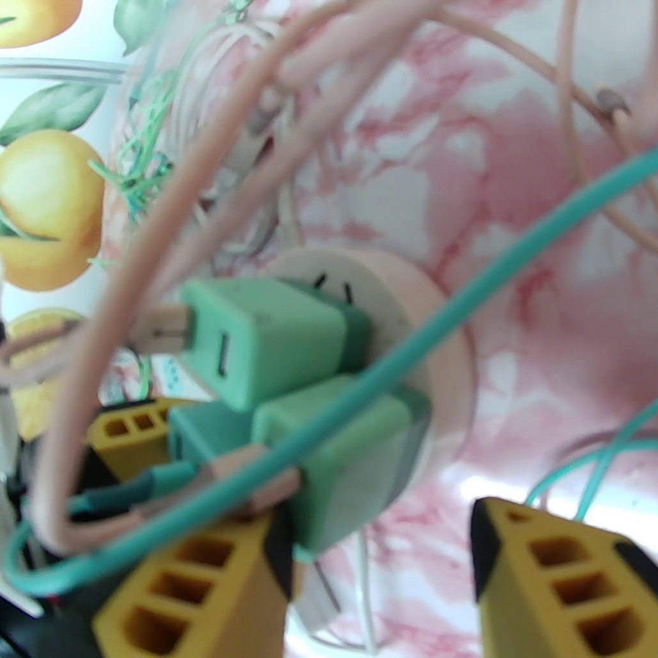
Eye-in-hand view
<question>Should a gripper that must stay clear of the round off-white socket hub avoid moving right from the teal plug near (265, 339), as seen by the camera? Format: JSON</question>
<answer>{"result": "yes"}</answer>
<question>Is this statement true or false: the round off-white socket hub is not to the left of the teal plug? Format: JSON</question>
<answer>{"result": "true"}</answer>
